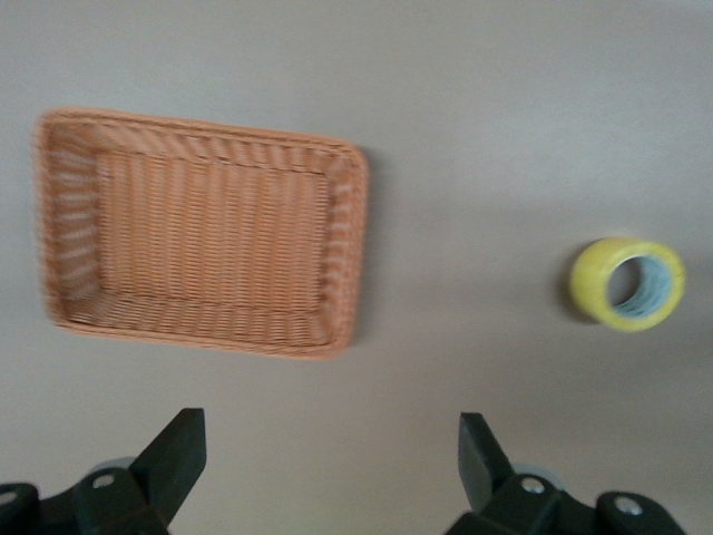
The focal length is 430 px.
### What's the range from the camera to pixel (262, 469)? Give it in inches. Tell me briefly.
Estimated at 23.4 inches.

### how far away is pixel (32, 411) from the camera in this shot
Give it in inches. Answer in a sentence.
I'd say 22.3 inches.

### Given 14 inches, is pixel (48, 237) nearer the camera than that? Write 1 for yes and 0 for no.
0

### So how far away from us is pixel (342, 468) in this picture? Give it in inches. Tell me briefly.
23.5 inches, roughly.

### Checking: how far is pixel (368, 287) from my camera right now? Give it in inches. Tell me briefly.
21.4 inches, roughly.

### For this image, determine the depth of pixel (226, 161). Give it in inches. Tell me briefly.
Roughly 19.4 inches.

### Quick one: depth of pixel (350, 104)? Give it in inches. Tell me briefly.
About 19.5 inches from the camera.

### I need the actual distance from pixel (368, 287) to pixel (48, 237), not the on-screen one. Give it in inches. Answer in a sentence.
I get 14.1 inches.

